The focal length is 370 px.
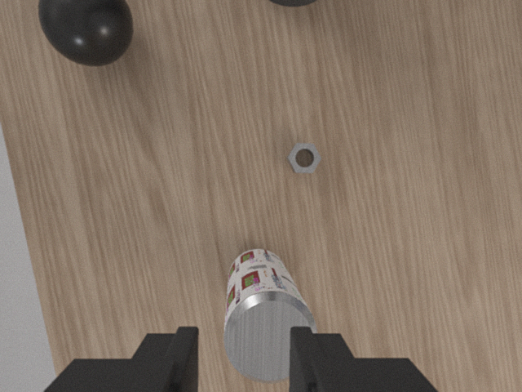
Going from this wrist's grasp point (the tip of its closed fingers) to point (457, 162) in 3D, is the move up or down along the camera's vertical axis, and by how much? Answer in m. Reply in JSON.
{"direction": "up", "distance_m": 0.084}

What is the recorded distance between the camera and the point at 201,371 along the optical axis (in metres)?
0.337

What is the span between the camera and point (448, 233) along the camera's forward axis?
1.139 feet

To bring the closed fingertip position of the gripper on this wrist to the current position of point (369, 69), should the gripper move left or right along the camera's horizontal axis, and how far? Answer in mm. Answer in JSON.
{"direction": "right", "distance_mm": 104}

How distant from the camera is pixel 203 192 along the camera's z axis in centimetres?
33.0

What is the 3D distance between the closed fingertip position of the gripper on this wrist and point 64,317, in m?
0.280

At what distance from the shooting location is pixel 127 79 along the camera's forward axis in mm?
321

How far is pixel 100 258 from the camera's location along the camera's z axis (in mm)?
326

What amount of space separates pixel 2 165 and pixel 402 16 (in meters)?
1.042

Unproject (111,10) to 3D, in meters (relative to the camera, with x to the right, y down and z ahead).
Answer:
(-0.108, -0.133, 0.265)

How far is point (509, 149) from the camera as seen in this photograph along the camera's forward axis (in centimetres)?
34.7

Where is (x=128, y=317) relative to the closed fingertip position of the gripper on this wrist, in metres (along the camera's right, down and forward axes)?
(-0.114, 0.058, 0.219)

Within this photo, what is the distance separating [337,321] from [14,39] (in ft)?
1.240

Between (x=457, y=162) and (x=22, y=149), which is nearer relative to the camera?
(x=22, y=149)

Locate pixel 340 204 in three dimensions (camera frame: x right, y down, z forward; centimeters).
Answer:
(7.3, 0.7, 33.9)

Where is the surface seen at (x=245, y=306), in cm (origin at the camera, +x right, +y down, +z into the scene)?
(-0.9, 6.1, 20.3)

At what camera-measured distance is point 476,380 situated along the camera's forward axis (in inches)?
14.00

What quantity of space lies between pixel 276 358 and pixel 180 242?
0.158m

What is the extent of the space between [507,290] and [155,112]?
0.370 m

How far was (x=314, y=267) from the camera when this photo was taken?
34.0cm

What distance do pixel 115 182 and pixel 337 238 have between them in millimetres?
206

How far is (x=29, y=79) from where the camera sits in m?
0.316

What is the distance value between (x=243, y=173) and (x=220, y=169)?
0.021 meters

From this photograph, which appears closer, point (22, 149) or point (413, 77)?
point (22, 149)
